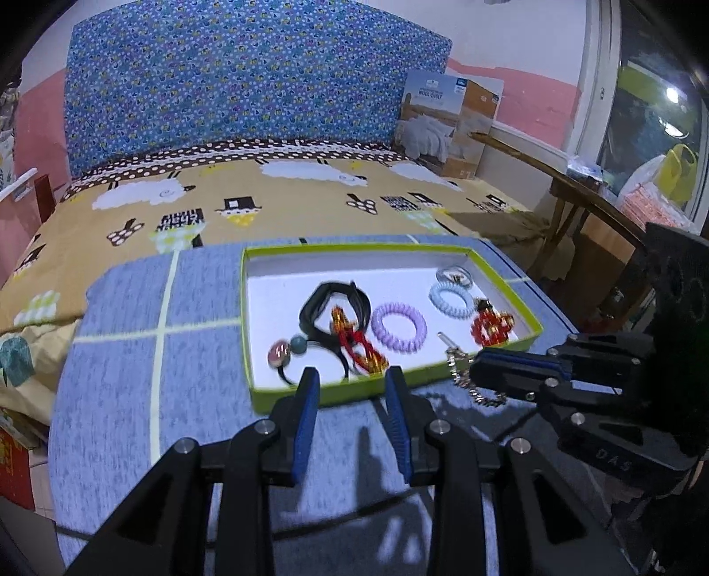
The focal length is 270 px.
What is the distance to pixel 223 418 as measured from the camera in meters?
0.154

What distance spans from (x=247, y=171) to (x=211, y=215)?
1.144 ft

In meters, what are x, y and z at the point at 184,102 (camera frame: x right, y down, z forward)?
(-0.693, -0.843, 0.738)

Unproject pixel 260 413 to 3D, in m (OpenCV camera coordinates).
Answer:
(-0.060, 0.072, 0.163)

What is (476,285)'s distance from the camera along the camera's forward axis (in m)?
0.327

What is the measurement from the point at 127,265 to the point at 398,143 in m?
1.431

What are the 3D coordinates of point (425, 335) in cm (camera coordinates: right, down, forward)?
(6.6, 2.8, 23.4)

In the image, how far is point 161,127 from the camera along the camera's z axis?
0.758 meters

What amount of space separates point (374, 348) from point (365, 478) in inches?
3.75

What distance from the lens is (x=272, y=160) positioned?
0.868m

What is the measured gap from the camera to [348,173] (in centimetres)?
87.2

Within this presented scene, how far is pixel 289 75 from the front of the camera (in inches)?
34.18

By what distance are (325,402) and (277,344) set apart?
57mm

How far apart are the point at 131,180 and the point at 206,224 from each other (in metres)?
0.539

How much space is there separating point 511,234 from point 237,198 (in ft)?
2.471

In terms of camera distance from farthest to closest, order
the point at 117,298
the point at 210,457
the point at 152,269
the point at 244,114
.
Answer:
the point at 244,114 > the point at 152,269 > the point at 117,298 > the point at 210,457

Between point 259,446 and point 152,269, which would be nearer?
point 259,446

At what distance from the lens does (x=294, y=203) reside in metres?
0.592

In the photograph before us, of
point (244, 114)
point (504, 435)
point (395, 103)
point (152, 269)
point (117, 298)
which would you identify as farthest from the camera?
point (395, 103)

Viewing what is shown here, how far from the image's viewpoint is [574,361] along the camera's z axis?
118 millimetres

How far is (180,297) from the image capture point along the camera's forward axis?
0.732 feet

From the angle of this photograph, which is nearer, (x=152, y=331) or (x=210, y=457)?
(x=210, y=457)
